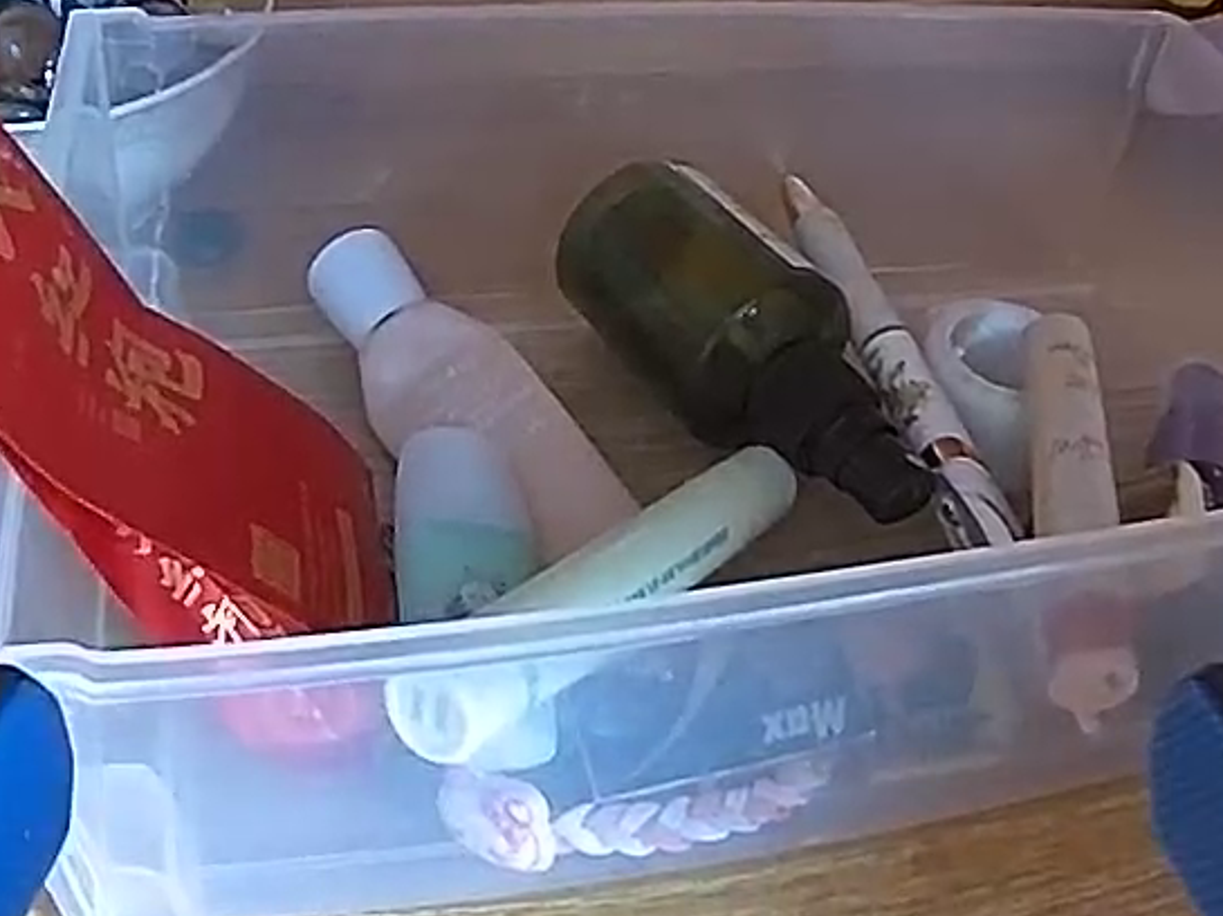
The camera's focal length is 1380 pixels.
Operator: Consider two statements: the dark green bottle at pixel (730, 328) is to the right of the red packet at pixel (194, 479), and the dark green bottle at pixel (730, 328) is to the left of the red packet at pixel (194, 479). Which statement holds, the second claim or the first claim?
Robot: the first claim
Operator: Would cropping away the right half of this picture keep the red packet at pixel (194, 479) in view?
Robot: yes
Operator: If this picture were rotated 90 degrees clockwise, which of the red packet at pixel (194, 479) or the dark green bottle at pixel (730, 328) would be further left?
Robot: the red packet
Operator: Trading the positions of the pink bottle at pixel (431, 369) and the dark green bottle at pixel (730, 328), which of them, the pink bottle at pixel (431, 369) or the dark green bottle at pixel (730, 328), moves to the left?
Robot: the dark green bottle
